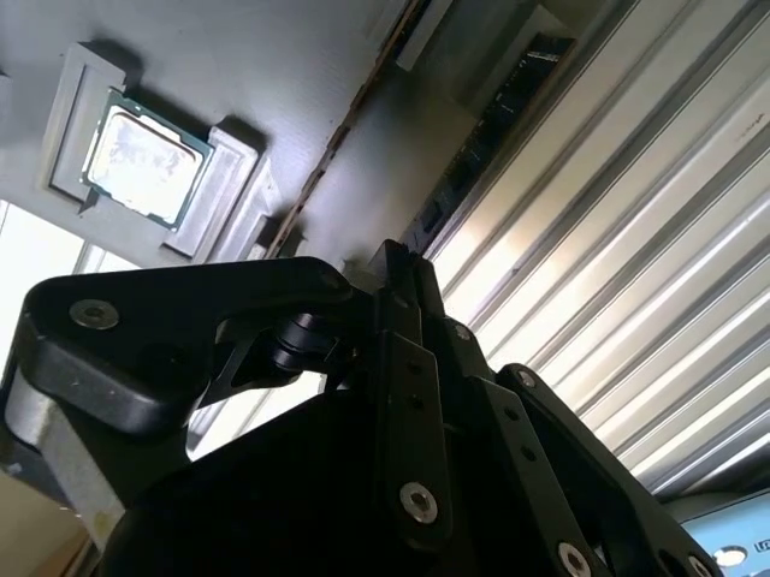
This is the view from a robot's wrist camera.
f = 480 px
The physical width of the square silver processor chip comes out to 3.4 centimetres.
